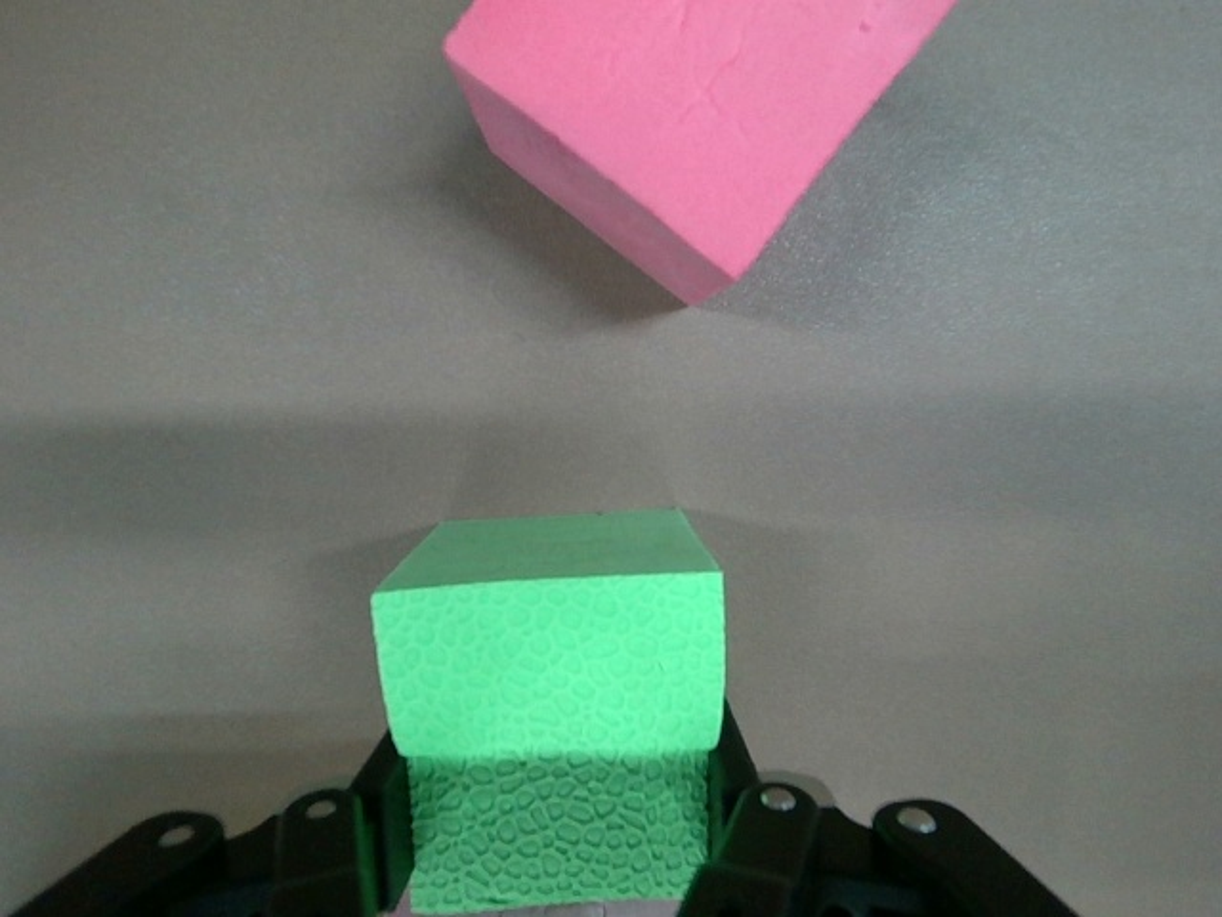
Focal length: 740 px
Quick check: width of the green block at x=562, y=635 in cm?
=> 6.0 cm.
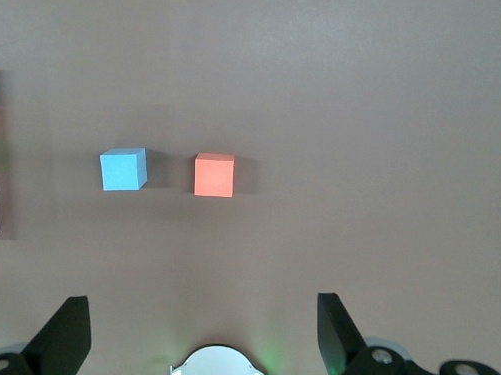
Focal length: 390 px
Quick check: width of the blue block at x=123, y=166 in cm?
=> 7.1 cm.
